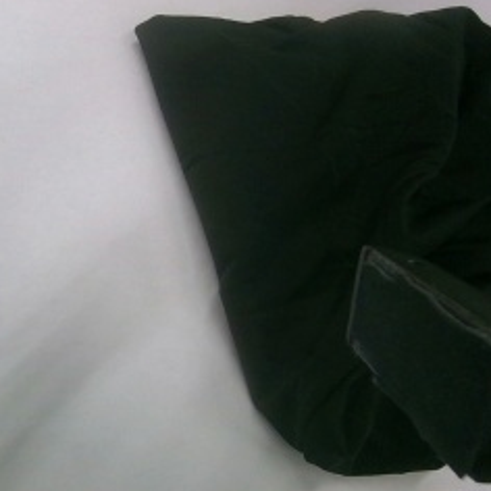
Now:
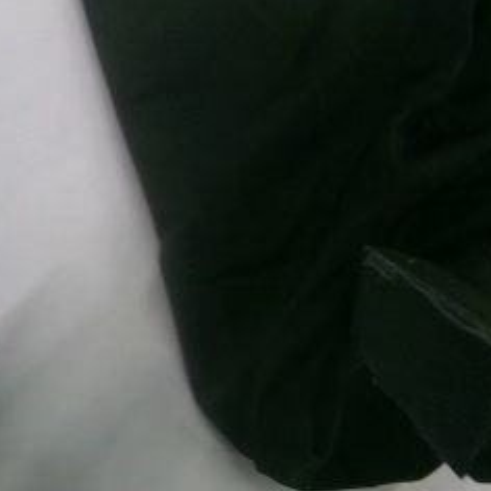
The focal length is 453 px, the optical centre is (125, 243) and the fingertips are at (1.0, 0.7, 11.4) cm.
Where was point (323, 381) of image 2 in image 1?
[361, 388]
